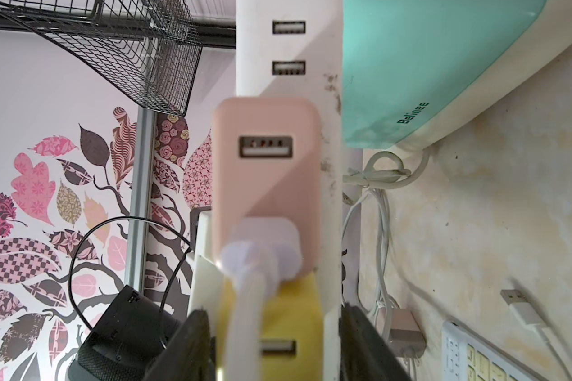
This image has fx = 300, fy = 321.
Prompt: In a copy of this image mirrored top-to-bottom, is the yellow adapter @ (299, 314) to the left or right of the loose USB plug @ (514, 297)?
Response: left

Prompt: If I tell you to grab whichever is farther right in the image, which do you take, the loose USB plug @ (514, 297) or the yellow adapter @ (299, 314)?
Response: the loose USB plug

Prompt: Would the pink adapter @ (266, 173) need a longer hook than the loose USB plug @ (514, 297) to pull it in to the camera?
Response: no

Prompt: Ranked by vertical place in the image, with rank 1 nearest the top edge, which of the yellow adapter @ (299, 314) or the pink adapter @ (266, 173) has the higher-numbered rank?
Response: the yellow adapter

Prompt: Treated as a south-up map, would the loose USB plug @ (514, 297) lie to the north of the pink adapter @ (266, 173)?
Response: yes

